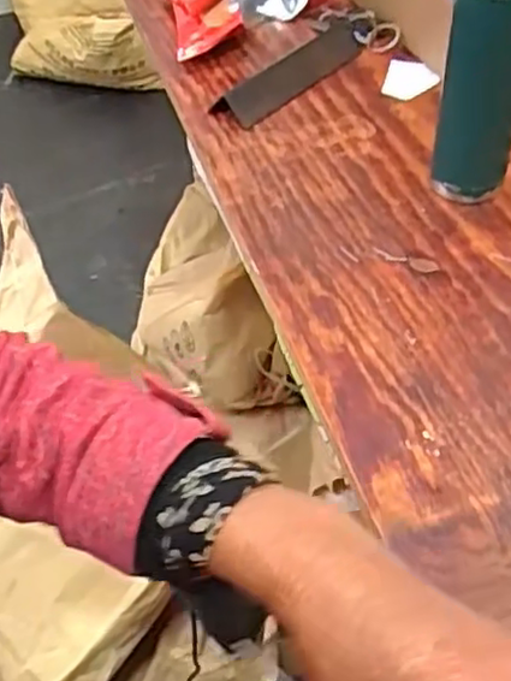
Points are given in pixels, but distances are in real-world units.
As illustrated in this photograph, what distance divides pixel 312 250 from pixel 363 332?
0.322 ft

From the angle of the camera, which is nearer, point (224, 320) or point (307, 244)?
point (307, 244)

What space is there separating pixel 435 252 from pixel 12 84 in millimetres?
2468

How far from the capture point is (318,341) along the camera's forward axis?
0.554 meters

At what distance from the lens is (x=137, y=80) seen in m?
2.660

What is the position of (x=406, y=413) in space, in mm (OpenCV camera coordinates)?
(96, 46, 502)

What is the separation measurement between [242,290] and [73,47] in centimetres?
202.1

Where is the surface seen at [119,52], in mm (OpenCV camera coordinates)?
(-432, -908, 2616)

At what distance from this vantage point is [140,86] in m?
2.669

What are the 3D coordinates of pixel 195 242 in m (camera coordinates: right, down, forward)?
(-0.099, -0.159, 1.323)

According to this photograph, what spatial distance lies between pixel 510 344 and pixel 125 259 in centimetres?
152.6

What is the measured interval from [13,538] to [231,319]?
36.0cm

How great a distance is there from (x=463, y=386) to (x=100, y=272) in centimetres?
157.6

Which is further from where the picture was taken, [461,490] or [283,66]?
[283,66]

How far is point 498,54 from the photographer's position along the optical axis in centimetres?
60.0

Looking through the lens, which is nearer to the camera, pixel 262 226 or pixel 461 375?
pixel 461 375

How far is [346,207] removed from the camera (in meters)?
0.672

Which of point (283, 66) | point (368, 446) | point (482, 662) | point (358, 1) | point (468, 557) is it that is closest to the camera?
point (482, 662)

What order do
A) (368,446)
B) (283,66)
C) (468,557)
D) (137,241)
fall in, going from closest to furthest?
(468,557) < (368,446) < (283,66) < (137,241)

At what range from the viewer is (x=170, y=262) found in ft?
4.382

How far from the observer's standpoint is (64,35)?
267.8 cm

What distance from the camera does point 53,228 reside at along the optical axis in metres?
2.109

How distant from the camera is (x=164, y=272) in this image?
52.34 inches
